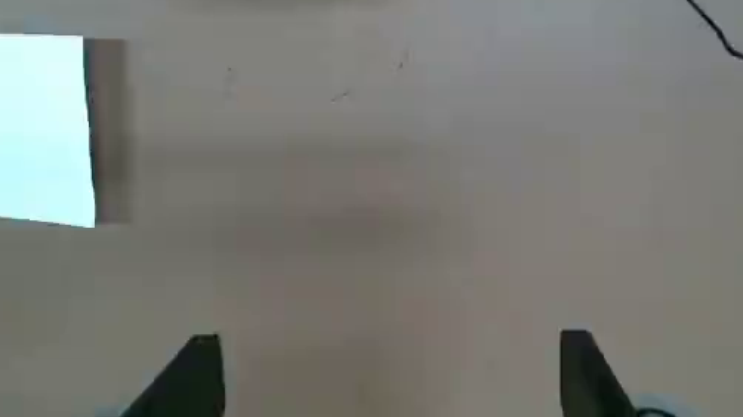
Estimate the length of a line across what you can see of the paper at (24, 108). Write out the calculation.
True size ≈ 21.1 cm
Edge pixels: (24, 36), (24, 219)
Size in pixels = 219 - 36 = 183 px
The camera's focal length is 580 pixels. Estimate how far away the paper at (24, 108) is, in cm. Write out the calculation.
Depth = focal length · true size / size in pixels = 580 · 21.1 / 183 = 66.9 cm
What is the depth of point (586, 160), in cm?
64.1
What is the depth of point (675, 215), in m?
0.645
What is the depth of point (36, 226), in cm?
66.5
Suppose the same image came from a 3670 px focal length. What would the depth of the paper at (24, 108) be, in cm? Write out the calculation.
Depth = focal length · true size / size in pixels = 3670 · 21.1 / 183 = 423.2 cm
